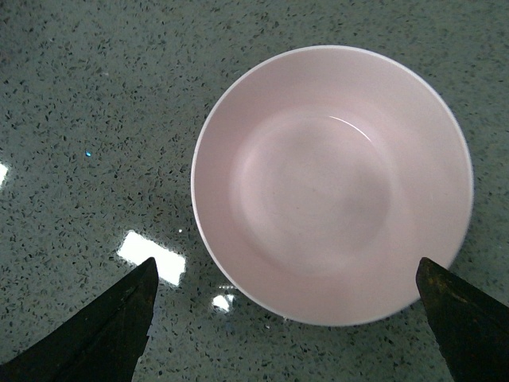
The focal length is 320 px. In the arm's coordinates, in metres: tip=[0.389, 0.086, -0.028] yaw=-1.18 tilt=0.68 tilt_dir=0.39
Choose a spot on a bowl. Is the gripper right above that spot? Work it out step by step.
Bowl: pixel (331, 170)
Spot straight below the gripper: (268, 256)
Offset right in the image: about 0.035 m
Offset up in the image: about 0.048 m
Image right, in the arm's axes = (cos(yaw), sin(yaw)) = (cos(-1.18), sin(-1.18)) = (0.381, -0.925)
Image up, in the arm's axes = (-sin(yaw), cos(yaw)) = (0.925, 0.381)
Move = offset right * image right + offset up * image up = 0.035 * (0.381, -0.925) + 0.048 * (0.925, 0.381) = (0.058, -0.014) m
Goal = tip + move = (0.389, 0.086) + (0.058, -0.014) = (0.447, 0.072) m
Length of the move = sqrt(0.058^2 + (-0.014)^2) = 0.060 m
Lined up (within 0.02 m)? 0.060 >= 0.02, so no
